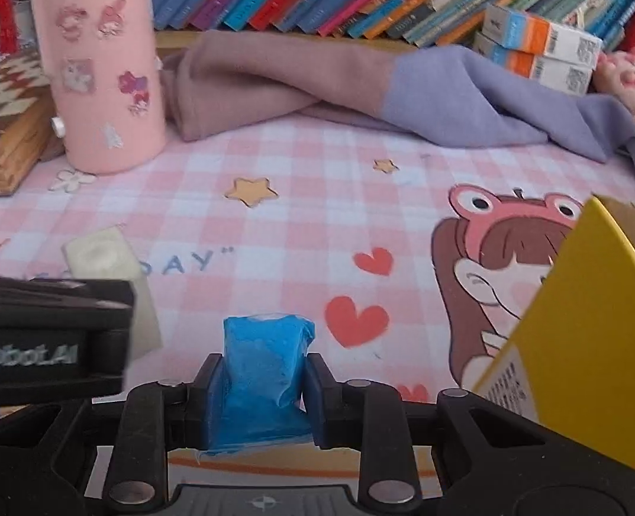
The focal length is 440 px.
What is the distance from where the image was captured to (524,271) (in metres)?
0.268

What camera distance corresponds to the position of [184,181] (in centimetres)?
30.3

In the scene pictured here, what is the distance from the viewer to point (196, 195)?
0.292m

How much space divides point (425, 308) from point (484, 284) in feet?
0.157

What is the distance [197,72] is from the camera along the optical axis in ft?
1.179

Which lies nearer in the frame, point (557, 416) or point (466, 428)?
point (466, 428)

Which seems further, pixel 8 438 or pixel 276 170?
pixel 276 170

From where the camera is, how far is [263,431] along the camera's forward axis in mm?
119

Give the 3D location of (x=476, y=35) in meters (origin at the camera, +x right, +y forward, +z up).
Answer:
(0.190, 0.440, 0.253)

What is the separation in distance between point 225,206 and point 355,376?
145 millimetres

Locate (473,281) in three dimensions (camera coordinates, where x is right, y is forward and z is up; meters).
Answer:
(0.095, 0.256, -0.014)

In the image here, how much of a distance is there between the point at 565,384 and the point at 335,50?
1.109 ft

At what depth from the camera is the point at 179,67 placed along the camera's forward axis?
35.8 cm

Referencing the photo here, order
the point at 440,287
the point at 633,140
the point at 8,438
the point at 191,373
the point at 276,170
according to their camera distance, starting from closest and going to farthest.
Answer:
1. the point at 8,438
2. the point at 191,373
3. the point at 440,287
4. the point at 276,170
5. the point at 633,140

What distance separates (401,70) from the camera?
0.356 meters

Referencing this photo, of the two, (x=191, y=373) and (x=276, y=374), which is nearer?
(x=276, y=374)

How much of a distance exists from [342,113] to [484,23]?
0.722ft

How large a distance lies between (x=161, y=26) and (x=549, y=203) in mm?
460

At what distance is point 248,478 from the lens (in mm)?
161

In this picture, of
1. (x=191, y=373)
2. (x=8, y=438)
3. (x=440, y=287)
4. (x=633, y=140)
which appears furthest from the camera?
(x=633, y=140)

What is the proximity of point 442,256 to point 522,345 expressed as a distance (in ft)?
0.391

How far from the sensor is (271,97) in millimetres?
364

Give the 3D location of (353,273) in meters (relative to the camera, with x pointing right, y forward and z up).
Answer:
(0.021, 0.252, -0.009)
